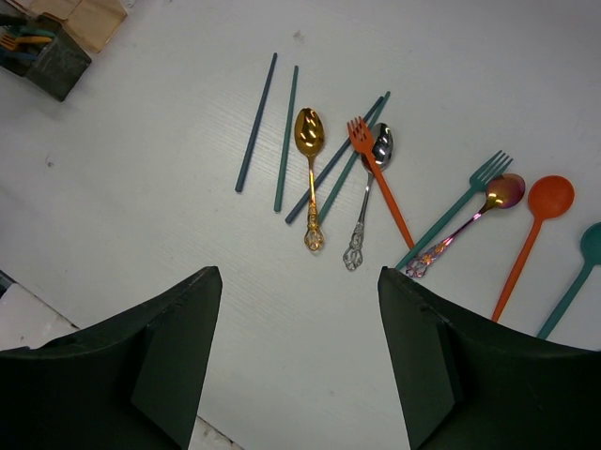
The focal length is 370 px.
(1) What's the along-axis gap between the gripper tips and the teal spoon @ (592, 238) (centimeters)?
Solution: 14.6 centimeters
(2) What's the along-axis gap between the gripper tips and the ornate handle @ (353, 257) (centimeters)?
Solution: 15.1 centimeters
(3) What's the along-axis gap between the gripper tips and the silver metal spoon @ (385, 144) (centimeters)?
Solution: 24.7 centimeters
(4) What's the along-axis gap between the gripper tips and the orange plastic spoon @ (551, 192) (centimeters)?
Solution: 18.8 centimeters
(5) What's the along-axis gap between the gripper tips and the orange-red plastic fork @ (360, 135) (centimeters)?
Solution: 26.4 centimeters
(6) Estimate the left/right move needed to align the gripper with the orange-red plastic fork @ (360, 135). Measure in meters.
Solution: 0.068 meters to the right
